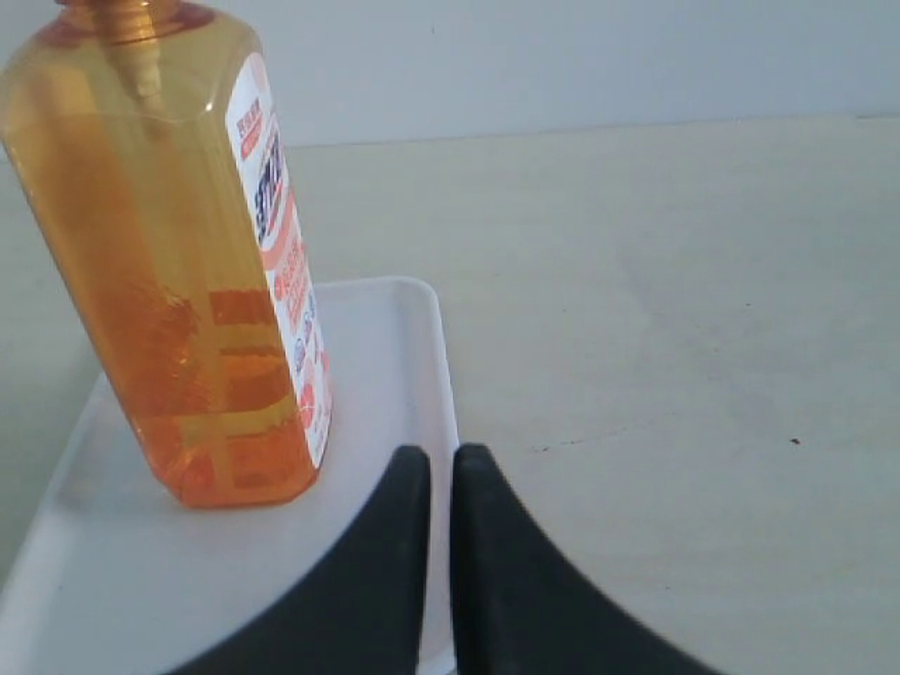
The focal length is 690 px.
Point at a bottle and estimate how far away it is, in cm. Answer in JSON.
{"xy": [142, 141], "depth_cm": 22.5}
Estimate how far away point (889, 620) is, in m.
0.274
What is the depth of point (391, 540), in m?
0.084
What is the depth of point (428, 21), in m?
0.623
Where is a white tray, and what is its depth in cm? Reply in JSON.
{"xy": [127, 582], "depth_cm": 30.5}
